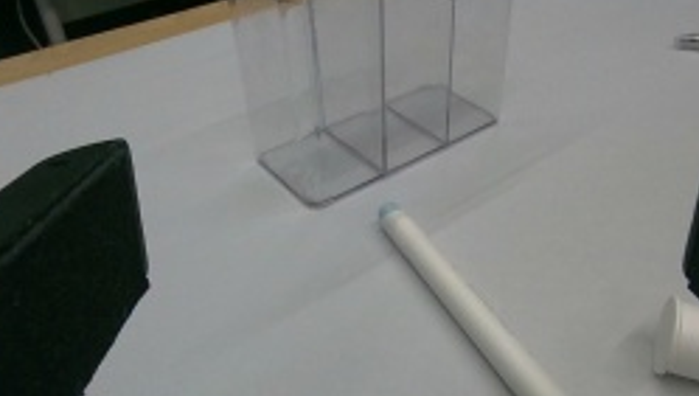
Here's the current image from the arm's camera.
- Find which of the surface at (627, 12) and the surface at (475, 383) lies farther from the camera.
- the surface at (627, 12)
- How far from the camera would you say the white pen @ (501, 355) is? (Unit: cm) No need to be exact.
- roughly 21 centimetres
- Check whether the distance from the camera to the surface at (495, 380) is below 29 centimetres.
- yes
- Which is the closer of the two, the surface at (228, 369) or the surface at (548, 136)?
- the surface at (228, 369)
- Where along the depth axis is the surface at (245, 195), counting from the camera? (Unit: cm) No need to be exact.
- roughly 30 centimetres
